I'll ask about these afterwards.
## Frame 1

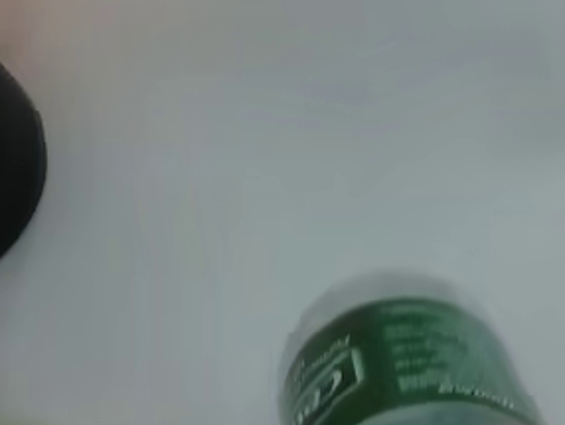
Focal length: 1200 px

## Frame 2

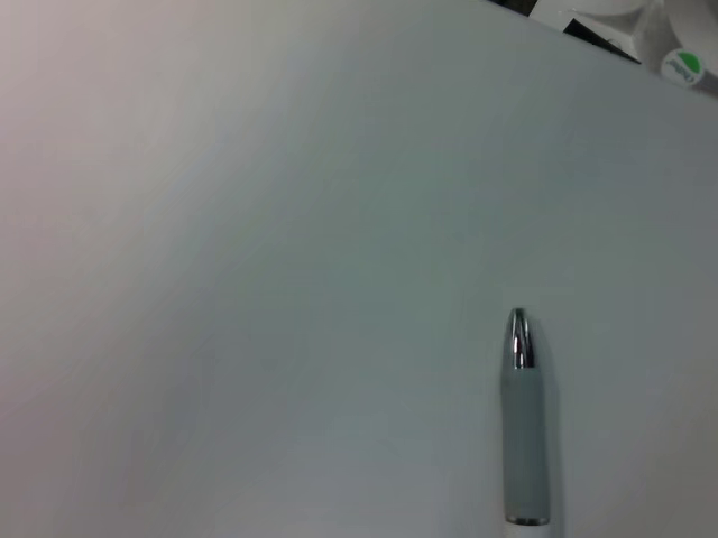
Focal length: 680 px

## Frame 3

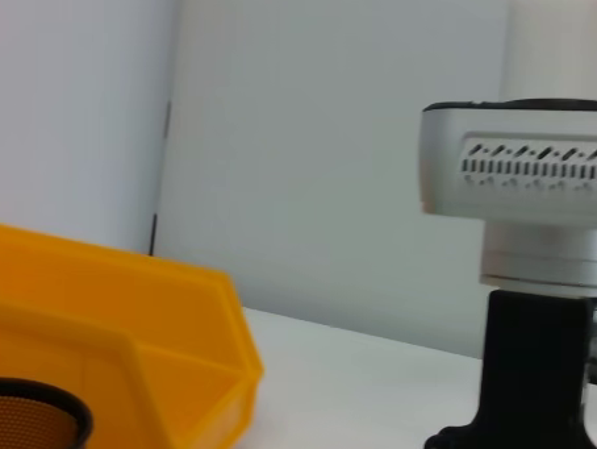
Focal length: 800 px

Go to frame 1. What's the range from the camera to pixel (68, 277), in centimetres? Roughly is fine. 36
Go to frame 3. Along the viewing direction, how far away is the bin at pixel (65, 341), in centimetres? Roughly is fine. 41
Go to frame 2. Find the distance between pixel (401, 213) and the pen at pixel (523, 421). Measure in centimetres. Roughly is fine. 7
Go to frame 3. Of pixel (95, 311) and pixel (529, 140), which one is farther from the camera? pixel (95, 311)
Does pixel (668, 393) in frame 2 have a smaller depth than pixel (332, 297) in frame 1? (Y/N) Y
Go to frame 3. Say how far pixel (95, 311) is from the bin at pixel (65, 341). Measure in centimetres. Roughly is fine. 14
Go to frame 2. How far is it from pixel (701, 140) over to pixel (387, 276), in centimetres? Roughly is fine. 9
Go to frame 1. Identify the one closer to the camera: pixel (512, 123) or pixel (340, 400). pixel (340, 400)
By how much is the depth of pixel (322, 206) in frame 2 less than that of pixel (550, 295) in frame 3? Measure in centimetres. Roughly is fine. 15
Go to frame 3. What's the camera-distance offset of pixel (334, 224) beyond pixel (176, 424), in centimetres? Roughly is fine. 32
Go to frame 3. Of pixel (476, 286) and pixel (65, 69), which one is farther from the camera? pixel (476, 286)
